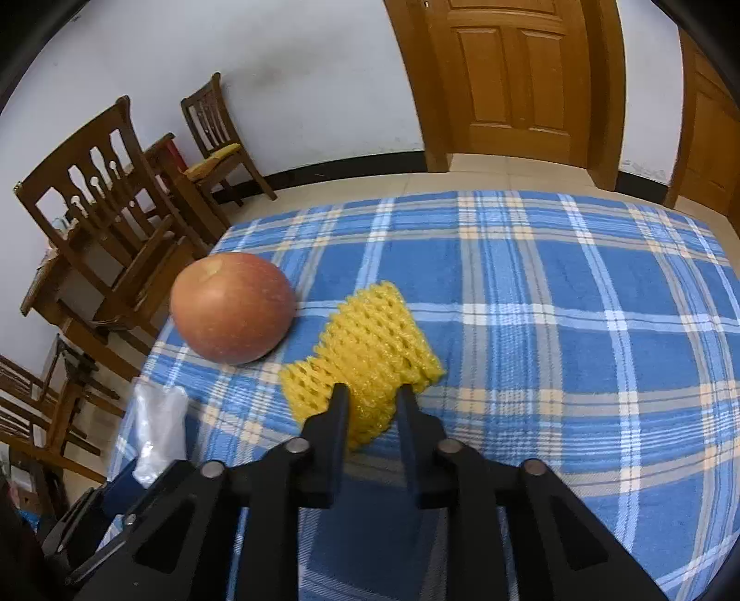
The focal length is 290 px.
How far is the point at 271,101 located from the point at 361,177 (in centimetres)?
67.5

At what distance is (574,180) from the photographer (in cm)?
99.2

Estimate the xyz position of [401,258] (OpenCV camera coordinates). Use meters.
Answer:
(0.020, -0.042, 0.183)

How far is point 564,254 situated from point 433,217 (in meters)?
0.10

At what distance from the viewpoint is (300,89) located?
100.6 cm

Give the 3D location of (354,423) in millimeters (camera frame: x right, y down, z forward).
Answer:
(-7, 45, 119)

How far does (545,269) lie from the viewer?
0.477 ft

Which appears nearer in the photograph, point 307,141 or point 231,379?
point 231,379

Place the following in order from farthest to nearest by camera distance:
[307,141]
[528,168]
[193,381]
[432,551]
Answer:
[307,141] → [528,168] → [193,381] → [432,551]

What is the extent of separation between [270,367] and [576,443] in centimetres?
17.0

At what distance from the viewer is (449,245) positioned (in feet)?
0.58

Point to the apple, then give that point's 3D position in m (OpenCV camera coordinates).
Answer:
[232,313], at (-0.072, -0.004, 0.135)

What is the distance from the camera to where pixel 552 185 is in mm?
1009

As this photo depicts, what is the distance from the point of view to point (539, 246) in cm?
15.6

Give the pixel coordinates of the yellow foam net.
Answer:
[365,351]

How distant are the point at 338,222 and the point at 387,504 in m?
0.21

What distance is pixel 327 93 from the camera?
3.325ft

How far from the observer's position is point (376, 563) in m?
0.09

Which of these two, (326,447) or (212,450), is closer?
(326,447)
